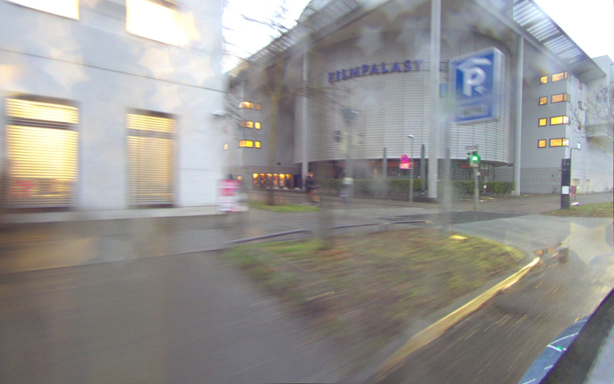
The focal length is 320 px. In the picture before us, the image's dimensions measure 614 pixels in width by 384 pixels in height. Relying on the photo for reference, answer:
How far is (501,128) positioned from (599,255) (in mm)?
31711

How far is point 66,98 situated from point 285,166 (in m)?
45.2

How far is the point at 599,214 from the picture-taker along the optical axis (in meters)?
15.4

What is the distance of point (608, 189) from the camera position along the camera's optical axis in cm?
5393

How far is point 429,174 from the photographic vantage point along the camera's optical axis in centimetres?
2731

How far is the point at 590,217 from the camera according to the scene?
47.3 feet

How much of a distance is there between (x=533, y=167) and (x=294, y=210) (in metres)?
46.7

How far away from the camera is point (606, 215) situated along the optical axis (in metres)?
15.0

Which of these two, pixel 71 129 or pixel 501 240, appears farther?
pixel 71 129

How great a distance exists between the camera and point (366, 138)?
33.2 metres

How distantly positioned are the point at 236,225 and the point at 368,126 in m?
26.8

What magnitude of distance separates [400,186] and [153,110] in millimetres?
19766

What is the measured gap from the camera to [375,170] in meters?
34.5

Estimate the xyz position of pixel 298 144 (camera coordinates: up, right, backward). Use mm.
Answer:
(5572, -544, -41761)

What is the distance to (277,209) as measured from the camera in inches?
512

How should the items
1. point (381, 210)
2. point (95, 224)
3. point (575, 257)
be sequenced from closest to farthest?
point (575, 257) < point (95, 224) < point (381, 210)

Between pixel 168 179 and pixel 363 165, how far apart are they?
27.0 meters

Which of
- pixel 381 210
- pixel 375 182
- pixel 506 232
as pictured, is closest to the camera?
pixel 506 232

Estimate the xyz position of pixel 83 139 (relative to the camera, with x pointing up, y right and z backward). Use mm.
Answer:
(1301, -6068, -8800)

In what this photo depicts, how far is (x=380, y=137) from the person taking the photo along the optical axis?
32.6 metres

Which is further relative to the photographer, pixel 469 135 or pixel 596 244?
pixel 469 135

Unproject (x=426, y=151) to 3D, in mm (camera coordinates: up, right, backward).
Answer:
(3579, 12320, -31741)

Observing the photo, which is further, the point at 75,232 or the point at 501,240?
the point at 501,240
